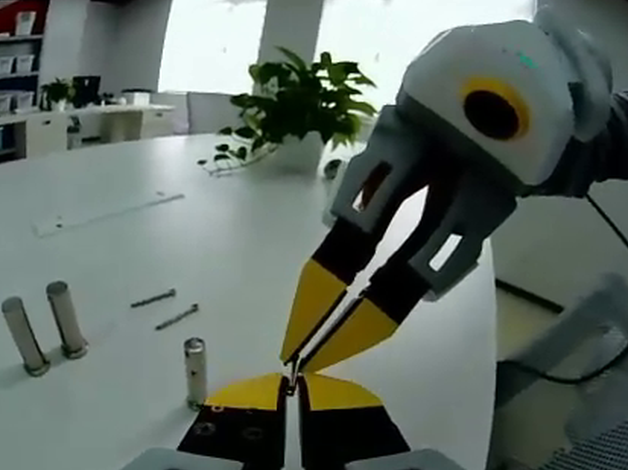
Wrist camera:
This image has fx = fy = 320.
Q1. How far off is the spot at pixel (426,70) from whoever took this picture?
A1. 4.1 inches.

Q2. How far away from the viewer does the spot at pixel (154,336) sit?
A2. 9.9 inches.

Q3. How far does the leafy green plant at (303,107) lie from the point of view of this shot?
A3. 31.7 inches.

